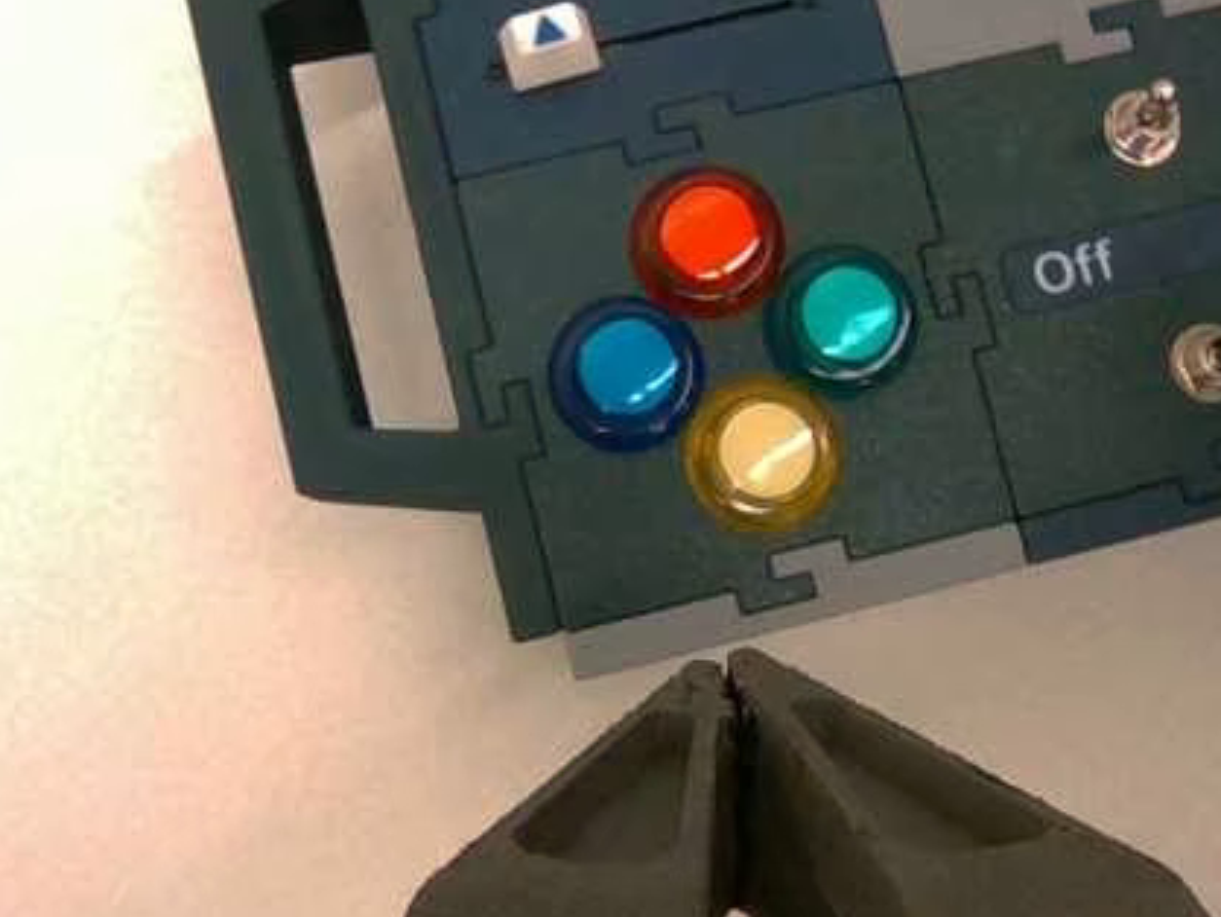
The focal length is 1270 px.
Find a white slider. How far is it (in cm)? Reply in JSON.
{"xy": [544, 48], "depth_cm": 26.5}
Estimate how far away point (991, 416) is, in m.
0.270
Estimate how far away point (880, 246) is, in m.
0.272
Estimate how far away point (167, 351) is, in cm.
31.4
